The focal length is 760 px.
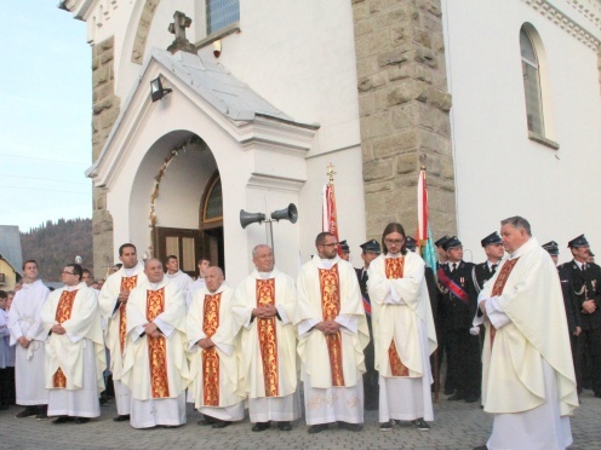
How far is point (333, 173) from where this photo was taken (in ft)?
36.5

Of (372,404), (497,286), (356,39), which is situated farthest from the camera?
(356,39)

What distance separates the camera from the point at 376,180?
1051 cm

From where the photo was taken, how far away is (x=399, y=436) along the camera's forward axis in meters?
7.20

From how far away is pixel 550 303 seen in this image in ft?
20.3

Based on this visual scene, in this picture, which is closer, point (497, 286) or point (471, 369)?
point (497, 286)

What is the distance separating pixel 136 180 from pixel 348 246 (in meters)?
4.03

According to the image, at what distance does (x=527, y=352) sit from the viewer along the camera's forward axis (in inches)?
243

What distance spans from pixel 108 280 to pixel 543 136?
8424 mm

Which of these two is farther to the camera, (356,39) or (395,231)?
(356,39)

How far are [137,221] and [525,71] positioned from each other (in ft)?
24.1

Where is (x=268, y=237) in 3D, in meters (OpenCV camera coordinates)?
(-0.46, 0.18, 10.87)

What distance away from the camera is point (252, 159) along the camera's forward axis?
10.7 m

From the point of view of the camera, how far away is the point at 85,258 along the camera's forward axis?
195 feet

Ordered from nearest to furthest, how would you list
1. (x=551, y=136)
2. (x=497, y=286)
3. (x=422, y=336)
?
1. (x=497, y=286)
2. (x=422, y=336)
3. (x=551, y=136)

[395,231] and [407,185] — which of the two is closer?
[395,231]

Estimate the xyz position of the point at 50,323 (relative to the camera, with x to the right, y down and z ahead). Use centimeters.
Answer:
(-309, 122, 929)

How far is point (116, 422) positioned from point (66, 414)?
0.61 metres

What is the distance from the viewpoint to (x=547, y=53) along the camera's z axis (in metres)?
13.9

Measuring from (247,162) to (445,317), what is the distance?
348 cm

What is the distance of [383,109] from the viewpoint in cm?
1053

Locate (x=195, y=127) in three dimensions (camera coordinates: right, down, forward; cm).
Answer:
(-160, -149, 1154)

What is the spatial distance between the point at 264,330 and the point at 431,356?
2566 millimetres
